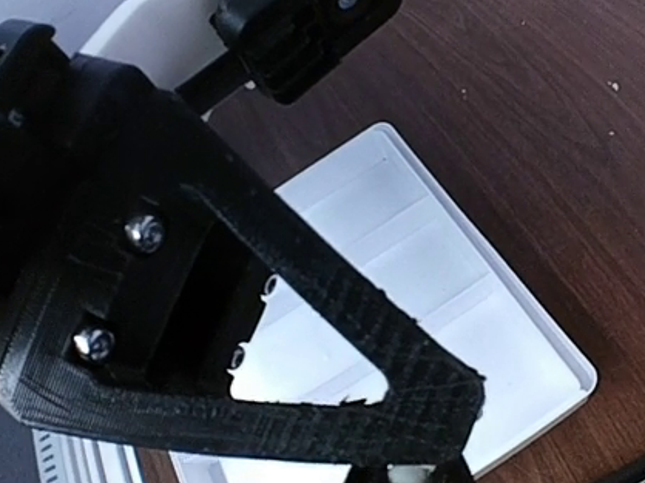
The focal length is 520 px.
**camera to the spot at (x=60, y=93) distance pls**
87mm

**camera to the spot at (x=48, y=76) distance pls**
85mm

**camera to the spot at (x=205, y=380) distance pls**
118mm

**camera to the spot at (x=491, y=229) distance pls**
387mm

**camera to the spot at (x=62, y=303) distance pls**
82mm

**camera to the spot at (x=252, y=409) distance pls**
81mm

